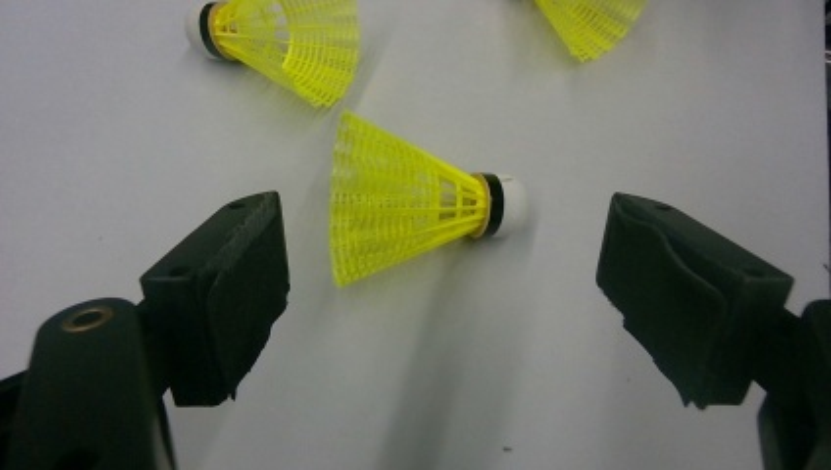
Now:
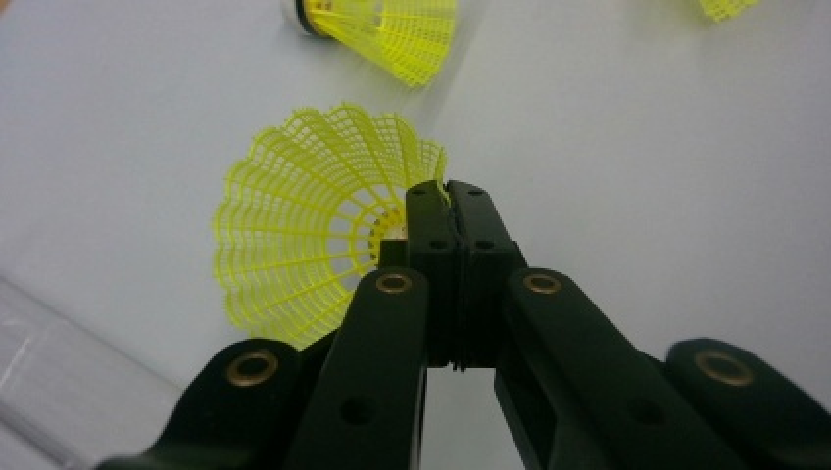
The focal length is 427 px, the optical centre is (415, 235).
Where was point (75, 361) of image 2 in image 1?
out of view
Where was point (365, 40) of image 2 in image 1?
[272, 65]
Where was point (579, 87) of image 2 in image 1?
[471, 112]
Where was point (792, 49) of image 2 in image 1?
[640, 87]
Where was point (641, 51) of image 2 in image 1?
[523, 84]
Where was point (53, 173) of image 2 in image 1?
out of view
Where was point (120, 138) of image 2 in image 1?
out of view
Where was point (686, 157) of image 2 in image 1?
[565, 172]
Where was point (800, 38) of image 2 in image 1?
[644, 78]
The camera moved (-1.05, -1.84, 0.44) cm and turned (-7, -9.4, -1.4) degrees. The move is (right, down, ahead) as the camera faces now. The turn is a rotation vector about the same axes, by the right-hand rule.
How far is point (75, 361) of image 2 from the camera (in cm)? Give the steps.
Match in image 1: out of view, so can't triangulate
Depth ≈ 18.9 cm
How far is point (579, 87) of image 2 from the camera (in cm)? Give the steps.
Match in image 1: (471, 112)
Lens distortion: small
Corrected for the turn = (471, 112) rotated by (7, 9.4, 1.4) degrees = (553, 50)
Disparity in y = 50 − 87 = -37 px
Pixels from centre = 50 − 235 = -185 px
Depth = (focal length × move down − pixels from centre × move ahead) ÷ disparity = (427 × (-1.84) − (-185) × 0.44) ÷ (-37) = (-785.68 − (-81.4)) ÷ (-37) = -704.28 ÷ (-37) = 19.0 cm
